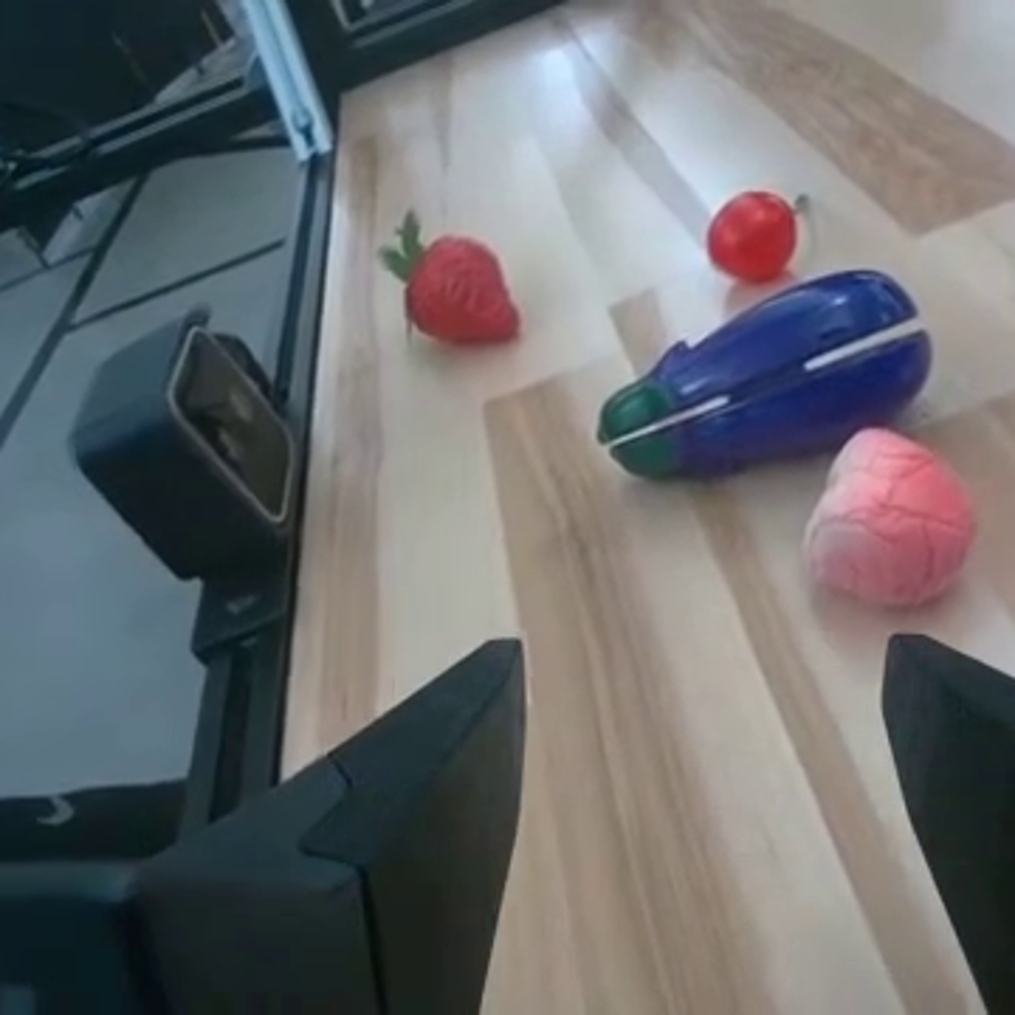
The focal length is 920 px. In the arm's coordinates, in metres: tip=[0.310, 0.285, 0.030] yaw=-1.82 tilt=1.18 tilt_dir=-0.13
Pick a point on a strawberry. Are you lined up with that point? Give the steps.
Strawberry: at (458, 300)
Where the gripper would land, going straight down: (779, 855)
Error right in the image ≈ -0.072 m
Error up in the image ≈ 0.176 m
Image right, in the arm's axes = (cos(yaw), sin(yaw)) = (cos(-1.82), sin(-1.82)) = (-0.247, -0.969)
Image up, in the arm's axes = (-sin(yaw), cos(yaw)) = (0.969, -0.247)
Move = error right * image right + error up * image up = -0.072 * (-0.247, -0.969) + 0.176 * (0.969, -0.247) = (0.188, 0.026) m
New position = tip + move = (0.310, 0.285) + (0.188, 0.026) = (0.498, 0.311) m
Distance to move = sqrt(0.188^2 + 0.026^2) = 0.190 m
Lined up (within 0.02 m)? 0.190 >= 0.02, so no
